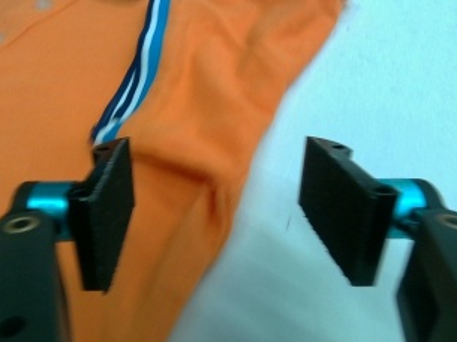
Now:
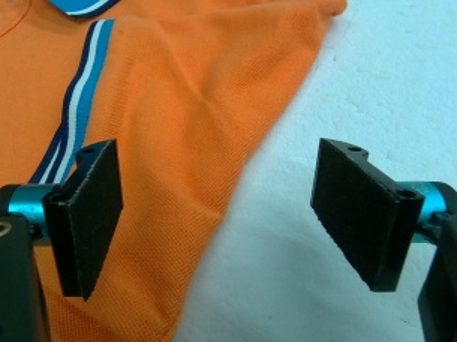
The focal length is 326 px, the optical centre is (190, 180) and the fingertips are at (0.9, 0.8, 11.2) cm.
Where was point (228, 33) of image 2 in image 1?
[266, 5]
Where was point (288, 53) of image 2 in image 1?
[313, 20]
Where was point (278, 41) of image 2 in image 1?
[306, 11]
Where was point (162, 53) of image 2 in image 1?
[212, 17]
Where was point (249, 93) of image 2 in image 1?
[285, 45]
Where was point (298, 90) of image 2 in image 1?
[320, 50]
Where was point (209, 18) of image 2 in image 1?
out of view
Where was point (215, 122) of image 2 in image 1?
[261, 61]
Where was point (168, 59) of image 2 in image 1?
[218, 21]
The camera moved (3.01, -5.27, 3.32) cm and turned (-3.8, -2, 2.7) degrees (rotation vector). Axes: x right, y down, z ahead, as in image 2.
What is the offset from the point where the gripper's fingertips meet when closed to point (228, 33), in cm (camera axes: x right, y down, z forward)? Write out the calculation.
In image 1: (266, 5)
Lens distortion: small
Corrected for the turn = (266, 5) rotated by (3.8, 2, -2.7) degrees = (272, -29)
Shift in y = -29 - 33 = -62 px
Pixels from centre = -29 - 180 = -209 px
Depth = (focal length * move down - pixels from centre * move ahead) / shift = (326 * (-5.27) - (-209) * 3.32) / (-62) = (-1718.02 - (-693.88)) / (-62) = -1024.14 / (-62) = 16.5 cm
Right of the camera = (x - centre x) * depth / focal length = (228 - 190) * 16.5 / 326 = 1.9 cm
Down from the camera = (y - centre y) * depth / focal length = (33 - 180) * 16.5 / 326 = -7.4 cm
From the fingertips = (right, down, depth) - fingertips = (1.9, -7.4, 16.5) - (0.9, 0.8, 11.2) = (1.0, -8.2, 5.3) cm
Between the fingers? no
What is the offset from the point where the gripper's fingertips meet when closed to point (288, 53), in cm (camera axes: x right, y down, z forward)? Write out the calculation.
In image 1: (313, 20)
Lens distortion: small
Corrected for the turn = (313, 20) rotated by (3.8, 2, -2.7) degrees = (322, -17)
Shift in y = -17 - 53 = -70 px
Pixels from centre = -17 - 180 = -197 px
Depth = (focal length * move down - pixels from centre * move ahead) / shift = (326 * (-5.27) - (-197) * 3.32) / (-70) = (-1718.02 - (-654.04)) / (-70) = -1063.98 / (-70) = 15.2 cm
Right of the camera = (x - centre x) * depth / focal length = (288 - 190) * 15.2 / 326 = 4.6 cm
Down from the camera = (y - centre y) * depth / focal length = (53 - 180) * 15.2 / 326 = -5.9 cm
From the fingertips = (right, down, depth) - fingertips = (4.6, -5.9, 15.2) - (0.9, 0.8, 11.2) = (3.7, -6.7, 4.0) cm
Between the fingers? no
